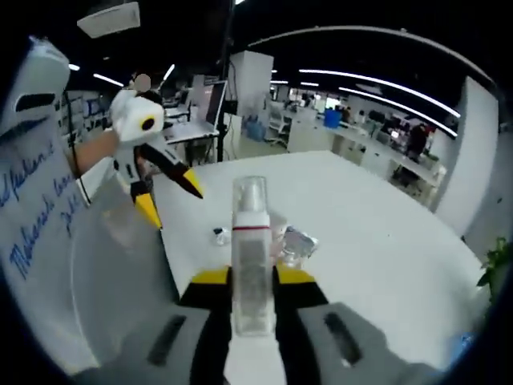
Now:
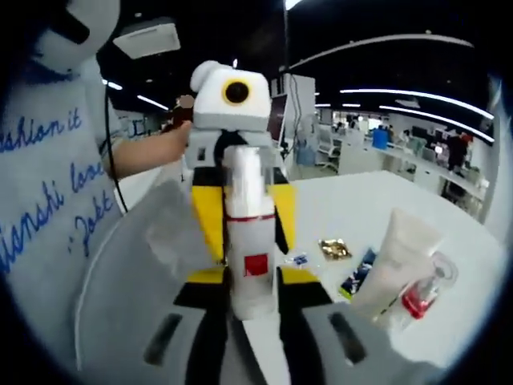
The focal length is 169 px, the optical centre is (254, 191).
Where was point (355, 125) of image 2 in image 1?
[310, 103]
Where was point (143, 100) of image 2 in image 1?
[99, 78]
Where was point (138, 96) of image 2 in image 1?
[94, 75]
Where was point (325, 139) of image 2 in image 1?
[276, 116]
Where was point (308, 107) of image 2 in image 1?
[263, 84]
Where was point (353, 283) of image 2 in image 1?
hidden
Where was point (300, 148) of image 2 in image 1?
[251, 124]
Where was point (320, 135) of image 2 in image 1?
[271, 111]
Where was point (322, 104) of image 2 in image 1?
[279, 81]
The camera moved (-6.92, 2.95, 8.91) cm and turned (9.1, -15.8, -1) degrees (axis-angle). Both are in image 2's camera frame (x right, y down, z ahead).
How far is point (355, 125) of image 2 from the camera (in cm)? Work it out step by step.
In image 1: (310, 103)
Lens distortion: too large to triangulate
Depth ≈ 413.5 cm
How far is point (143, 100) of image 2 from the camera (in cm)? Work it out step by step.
In image 1: (99, 78)
Lens distortion: too large to triangulate
Depth ≈ 401.8 cm
